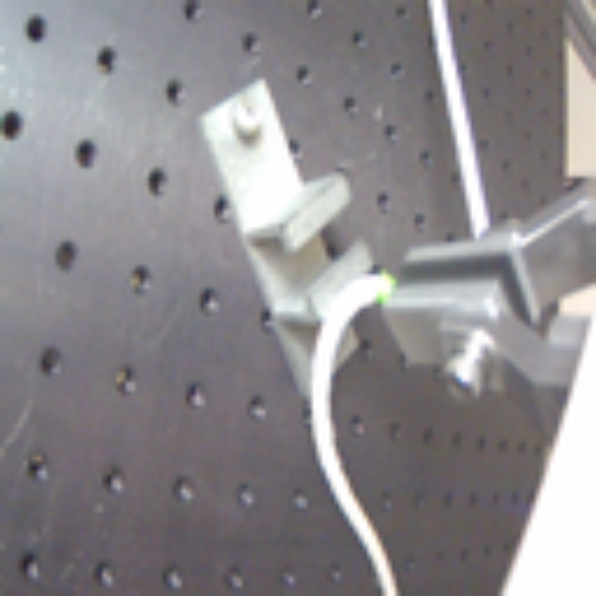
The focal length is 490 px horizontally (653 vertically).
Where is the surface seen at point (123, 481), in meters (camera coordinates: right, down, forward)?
(-0.057, 0.043, 0.144)

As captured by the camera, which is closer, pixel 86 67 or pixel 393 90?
pixel 86 67

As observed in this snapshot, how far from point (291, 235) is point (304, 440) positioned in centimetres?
6.6

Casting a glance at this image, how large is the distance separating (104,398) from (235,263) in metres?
0.06

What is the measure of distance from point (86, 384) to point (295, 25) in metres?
0.13

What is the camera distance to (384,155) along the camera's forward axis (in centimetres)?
21.0

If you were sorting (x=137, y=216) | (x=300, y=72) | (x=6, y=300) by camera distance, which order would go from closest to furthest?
(x=6, y=300)
(x=137, y=216)
(x=300, y=72)

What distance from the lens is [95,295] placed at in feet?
0.46

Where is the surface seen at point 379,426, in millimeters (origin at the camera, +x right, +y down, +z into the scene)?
(33, 40, 208)

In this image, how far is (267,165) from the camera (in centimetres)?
17.2

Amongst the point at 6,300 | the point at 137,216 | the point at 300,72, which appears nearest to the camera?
the point at 6,300

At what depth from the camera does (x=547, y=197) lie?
303 mm

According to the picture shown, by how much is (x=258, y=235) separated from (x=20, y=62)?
0.286 ft

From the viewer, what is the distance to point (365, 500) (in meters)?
0.20

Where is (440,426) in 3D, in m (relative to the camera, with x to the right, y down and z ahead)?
(0.068, 0.046, 0.233)

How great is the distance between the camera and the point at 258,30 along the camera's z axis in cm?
17.2

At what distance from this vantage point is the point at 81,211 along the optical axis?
136 mm

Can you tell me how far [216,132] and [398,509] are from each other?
0.485ft

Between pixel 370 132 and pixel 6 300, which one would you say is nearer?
pixel 6 300

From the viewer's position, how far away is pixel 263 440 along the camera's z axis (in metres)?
0.17

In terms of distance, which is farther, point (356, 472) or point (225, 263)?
point (356, 472)

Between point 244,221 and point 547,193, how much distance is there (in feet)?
0.77

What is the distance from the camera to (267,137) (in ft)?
0.56
